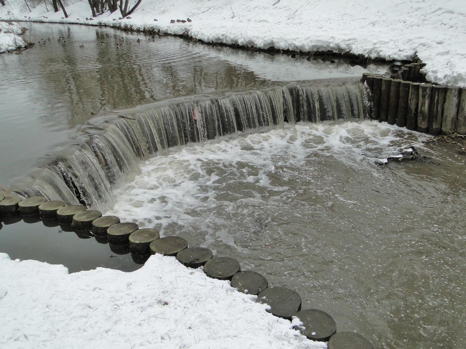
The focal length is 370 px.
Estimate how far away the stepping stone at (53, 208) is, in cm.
528.1
